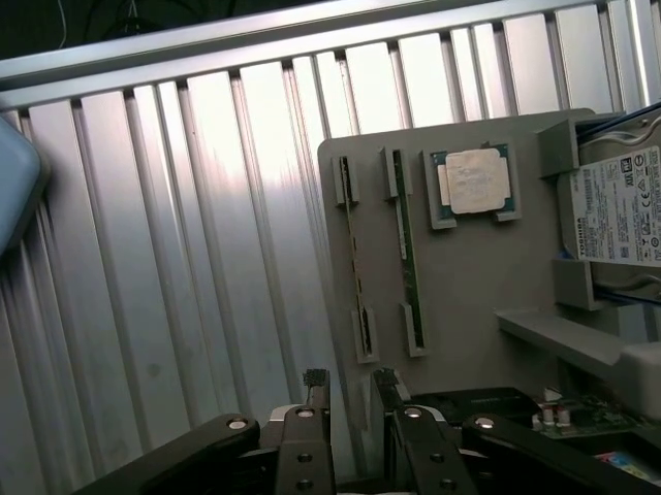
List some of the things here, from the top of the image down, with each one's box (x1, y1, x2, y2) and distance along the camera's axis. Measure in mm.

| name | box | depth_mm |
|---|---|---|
| gray plastic holder | [538, 113, 620, 178] | 271 |
| gray plastic holder | [419, 139, 523, 230] | 286 |
| green circuit board | [392, 150, 427, 349] | 285 |
| gray plastic holder | [333, 157, 359, 206] | 273 |
| green RAM stick | [341, 157, 374, 358] | 279 |
| gray plastic holder | [552, 259, 605, 311] | 275 |
| gray plastic holder | [351, 307, 379, 364] | 278 |
| gray plastic holder | [496, 308, 661, 420] | 168 |
| black plastic part | [410, 388, 540, 428] | 243 |
| green circuit board | [539, 396, 661, 438] | 237 |
| black plastic part | [273, 406, 336, 495] | 82 |
| black plastic part | [394, 407, 478, 495] | 81 |
| black plastic part | [463, 415, 661, 495] | 85 |
| black plastic part | [75, 415, 260, 495] | 84 |

